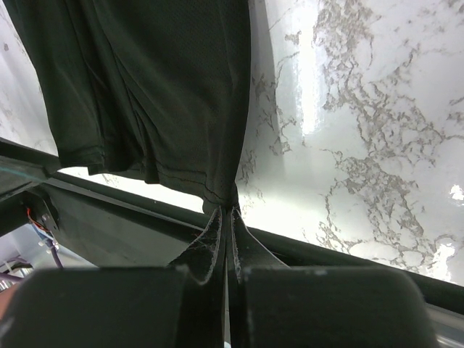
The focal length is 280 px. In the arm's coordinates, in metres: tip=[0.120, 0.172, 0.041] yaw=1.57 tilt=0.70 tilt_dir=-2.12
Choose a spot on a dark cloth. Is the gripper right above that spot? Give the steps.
Dark cloth: at (143, 79)
Where the gripper would land: (258, 187)
Error right in the image ~ -0.080 m
Error up in the image ~ 0.056 m
Image right, in the arm's axes = (cos(yaw), sin(yaw)) = (cos(1.57), sin(1.57)) = (0.001, 1.000)
Image up, in the arm's axes = (-sin(yaw), cos(yaw)) = (-1.000, 0.001)
Move = error right * image right + error up * image up = -0.080 * (0.001, 1.000) + 0.056 * (-1.000, 0.001) = (-0.056, -0.080) m
Goal = tip + move = (0.120, 0.172) + (-0.056, -0.080) = (0.064, 0.092) m
Distance to move = sqrt((-0.056)**2 + (-0.080)**2) = 0.098 m
Lined up (within 0.02 m)? 0.098 >= 0.02, so no
